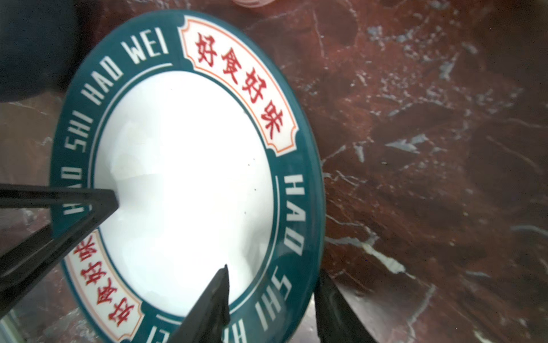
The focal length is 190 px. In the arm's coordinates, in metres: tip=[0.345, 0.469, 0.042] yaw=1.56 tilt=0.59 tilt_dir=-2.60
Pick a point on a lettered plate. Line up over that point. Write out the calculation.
Lettered plate: pixel (183, 129)
Where the gripper would land: (271, 271)
Offset right in the image ≈ -0.059 m
Offset up in the image ≈ 0.073 m
Image right, in the arm's axes = (cos(yaw), sin(yaw)) = (cos(1.56), sin(1.56)) = (0.011, 1.000)
Image up, in the arm's axes = (-sin(yaw), cos(yaw)) = (-1.000, 0.011)
Move = offset right × image right + offset up × image up = -0.059 × (0.011, 1.000) + 0.073 × (-1.000, 0.011) = (-0.074, -0.058) m
Target = tip + move = (0.345, 0.469) + (-0.074, -0.058) = (0.271, 0.411) m
Length of the move = √((-0.074)² + (-0.058)²) = 0.094 m
Already lined up (within 0.02 m)? 0.094 ≥ 0.02, so no
